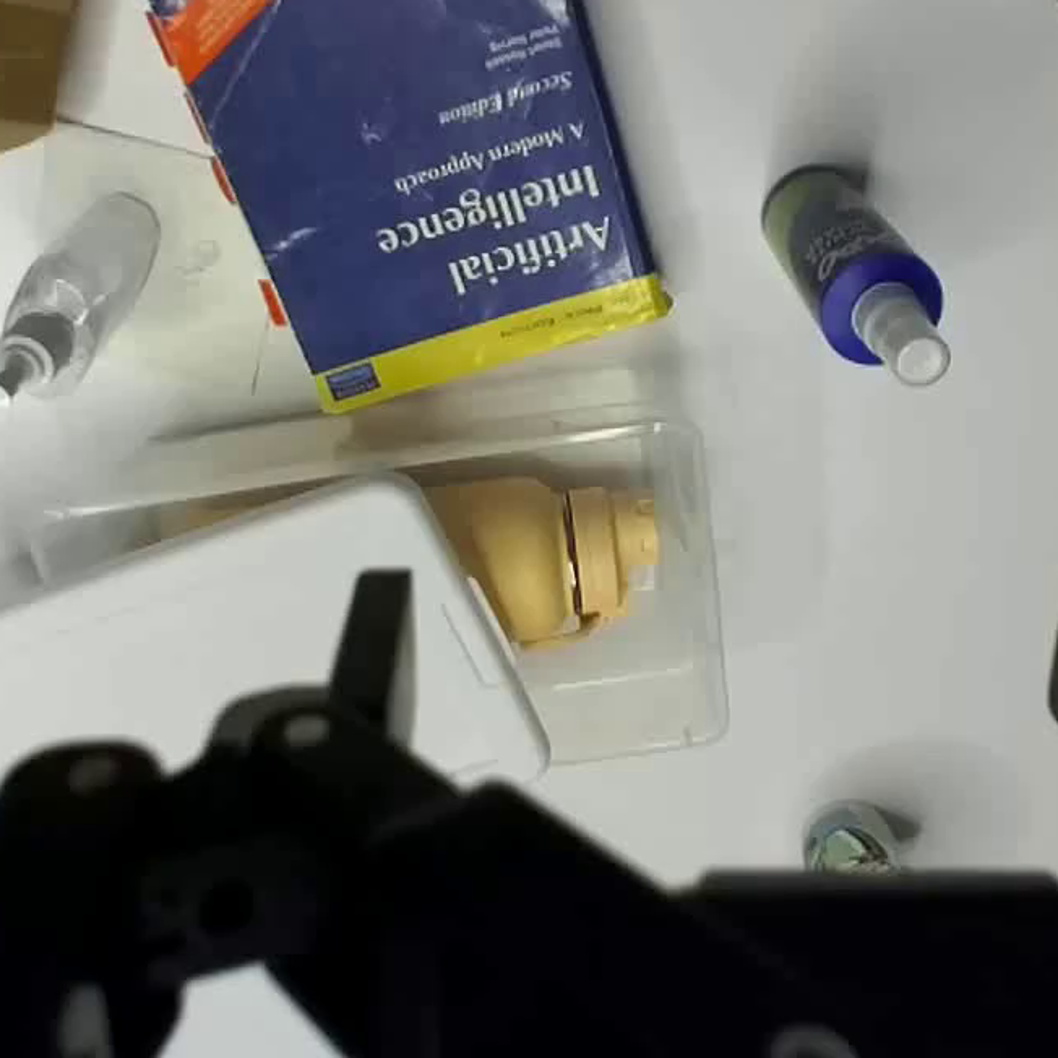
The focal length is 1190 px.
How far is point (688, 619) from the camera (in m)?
0.697
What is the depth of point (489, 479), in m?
0.663
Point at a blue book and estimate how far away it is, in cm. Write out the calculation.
Location: (364, 8)
Endpoints: (226, 173), (596, 64)
Apparent span = √((596 - 226)² + (173 - 64)²) = 386 px
Actual span ≈ 18.1 cm
Depth = focal length · actual span / apparent span = 1190 · 18.1 / 386 = 55.8 cm
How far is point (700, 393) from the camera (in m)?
0.664
